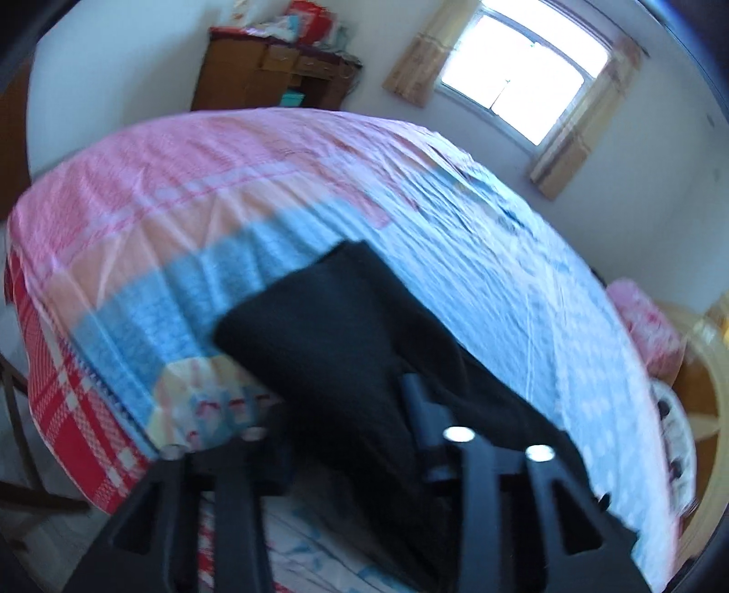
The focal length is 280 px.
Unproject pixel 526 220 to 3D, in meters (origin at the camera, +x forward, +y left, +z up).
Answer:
(0.757, -0.558, 0.299)

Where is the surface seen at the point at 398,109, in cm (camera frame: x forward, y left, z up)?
(182.2, -34.6, 164.4)

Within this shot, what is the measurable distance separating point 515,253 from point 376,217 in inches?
13.36

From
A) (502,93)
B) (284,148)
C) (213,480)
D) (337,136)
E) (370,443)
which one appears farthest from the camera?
(502,93)

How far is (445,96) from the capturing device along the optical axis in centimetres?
164.1

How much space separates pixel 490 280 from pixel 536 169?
6.377 ft

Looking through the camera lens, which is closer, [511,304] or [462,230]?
[511,304]

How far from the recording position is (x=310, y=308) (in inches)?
4.41

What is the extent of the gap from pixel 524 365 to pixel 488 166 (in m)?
2.148

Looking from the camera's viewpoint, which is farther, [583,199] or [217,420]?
[583,199]

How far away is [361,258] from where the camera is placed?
5.81 inches

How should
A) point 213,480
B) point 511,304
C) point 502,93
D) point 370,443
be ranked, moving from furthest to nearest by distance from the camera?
point 502,93, point 511,304, point 370,443, point 213,480

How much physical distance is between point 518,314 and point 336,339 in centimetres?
29.5

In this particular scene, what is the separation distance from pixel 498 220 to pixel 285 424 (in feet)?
1.988

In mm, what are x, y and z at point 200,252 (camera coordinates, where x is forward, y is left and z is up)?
(137, 87, 34)

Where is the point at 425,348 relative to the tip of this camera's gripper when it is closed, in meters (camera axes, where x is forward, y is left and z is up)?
(0.016, -0.038, 0.015)

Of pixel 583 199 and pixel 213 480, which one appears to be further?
pixel 583 199

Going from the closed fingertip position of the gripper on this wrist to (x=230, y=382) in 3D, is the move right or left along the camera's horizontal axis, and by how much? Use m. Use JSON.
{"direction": "left", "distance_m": 0.052}

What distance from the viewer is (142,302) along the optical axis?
0.335 ft

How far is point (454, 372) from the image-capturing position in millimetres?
150

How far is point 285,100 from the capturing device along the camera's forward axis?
1.492 meters

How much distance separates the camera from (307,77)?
1572 millimetres

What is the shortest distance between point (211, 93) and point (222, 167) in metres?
1.755

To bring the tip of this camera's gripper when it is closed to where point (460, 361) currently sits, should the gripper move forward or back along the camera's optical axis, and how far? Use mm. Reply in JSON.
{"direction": "forward", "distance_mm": 25}

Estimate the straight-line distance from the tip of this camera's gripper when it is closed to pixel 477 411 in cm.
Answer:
7.5

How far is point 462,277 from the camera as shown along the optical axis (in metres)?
0.284

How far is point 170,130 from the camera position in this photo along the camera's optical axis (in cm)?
20.8
